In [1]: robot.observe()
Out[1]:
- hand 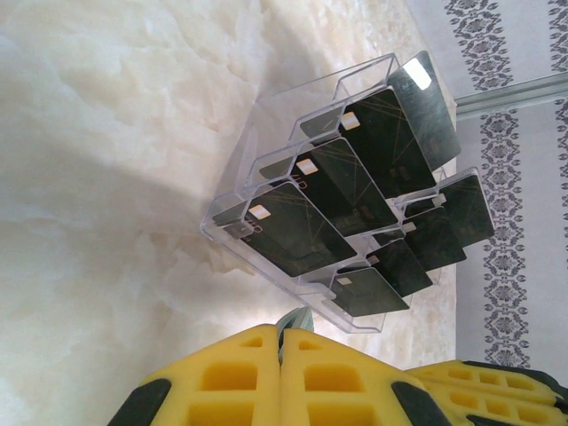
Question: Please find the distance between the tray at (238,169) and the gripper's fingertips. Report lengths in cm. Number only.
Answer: 13.2

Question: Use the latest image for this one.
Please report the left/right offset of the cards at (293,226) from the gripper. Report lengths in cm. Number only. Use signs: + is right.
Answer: +0.7

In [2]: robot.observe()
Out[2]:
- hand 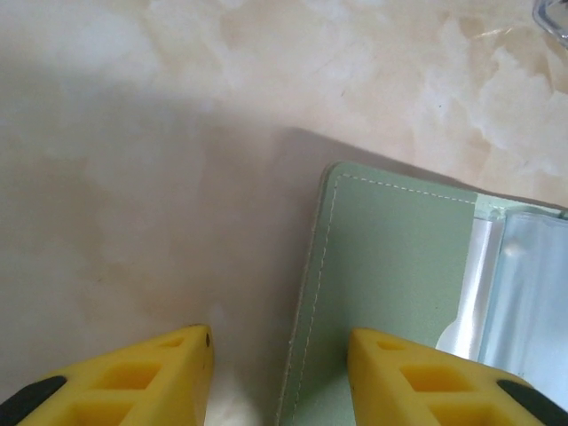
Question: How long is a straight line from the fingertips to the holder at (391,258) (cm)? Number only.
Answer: 3.8

